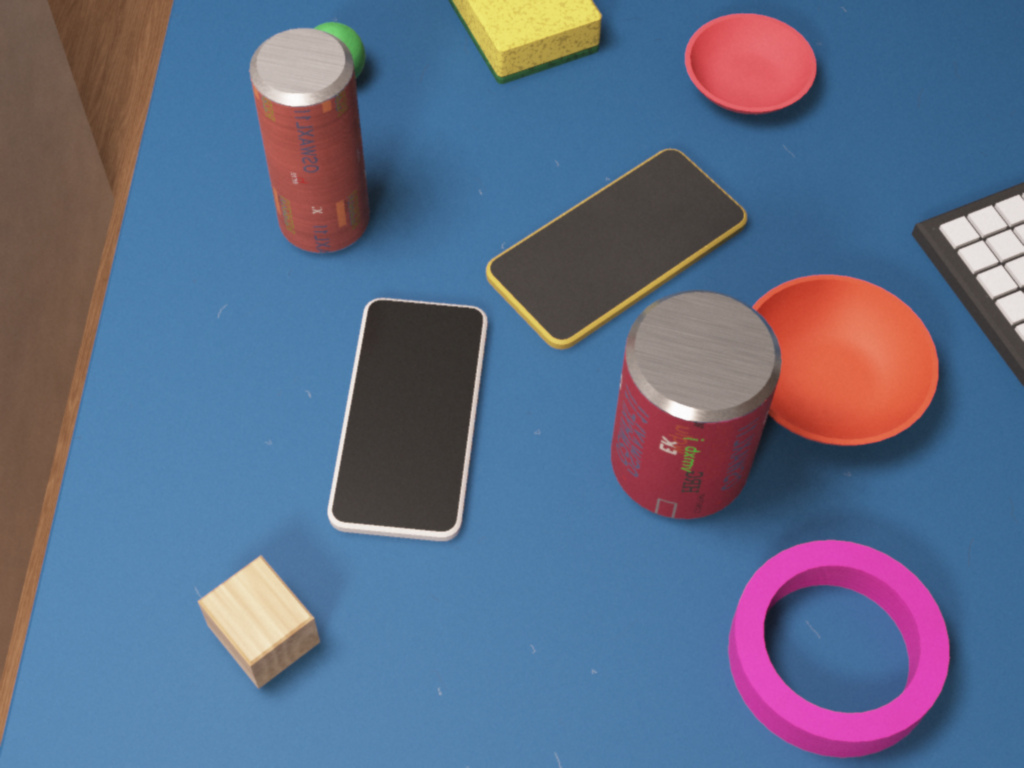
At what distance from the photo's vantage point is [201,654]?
753mm

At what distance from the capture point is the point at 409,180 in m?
0.908

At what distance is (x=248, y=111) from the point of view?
93.4 centimetres

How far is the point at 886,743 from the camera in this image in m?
0.724

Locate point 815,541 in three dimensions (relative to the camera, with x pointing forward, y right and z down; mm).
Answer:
(763, 152, 79)

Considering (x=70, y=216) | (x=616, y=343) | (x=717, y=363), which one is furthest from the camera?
(x=70, y=216)

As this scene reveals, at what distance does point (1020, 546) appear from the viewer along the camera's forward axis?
790 mm

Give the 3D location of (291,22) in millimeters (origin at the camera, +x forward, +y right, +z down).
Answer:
(973, -141, -231)

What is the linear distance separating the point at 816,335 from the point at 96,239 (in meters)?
1.228

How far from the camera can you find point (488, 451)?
2.672ft

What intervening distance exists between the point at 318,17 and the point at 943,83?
397 mm

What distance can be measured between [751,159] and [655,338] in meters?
0.241

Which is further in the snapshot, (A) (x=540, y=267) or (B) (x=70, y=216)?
(B) (x=70, y=216)

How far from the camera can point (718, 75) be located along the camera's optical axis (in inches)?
37.38

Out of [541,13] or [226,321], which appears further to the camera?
[541,13]

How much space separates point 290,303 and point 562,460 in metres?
0.182

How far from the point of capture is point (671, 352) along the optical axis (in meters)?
0.718
